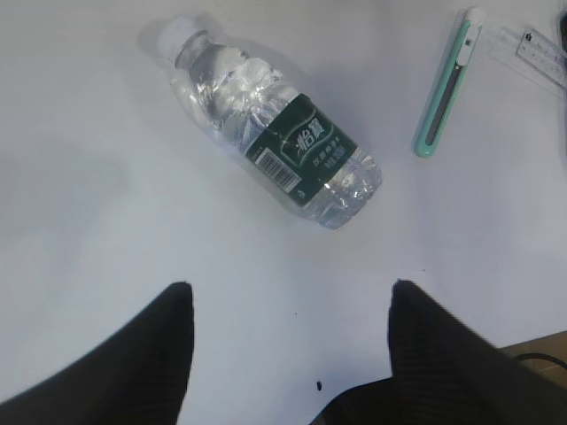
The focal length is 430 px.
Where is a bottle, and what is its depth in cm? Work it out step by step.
Pixel: (241, 101)
Endpoints: (162, 33), (362, 206)
Size in the image = √((362 − 162)² + (206 − 33)²) = 264 px
True size ≈ 18.0 cm
Distance from the camera = focal length × true size / size in the image = 430 × 18.0 / 264 = 29.3 cm
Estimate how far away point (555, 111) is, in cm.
36.8
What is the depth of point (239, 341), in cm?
32.5
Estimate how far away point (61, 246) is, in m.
0.312
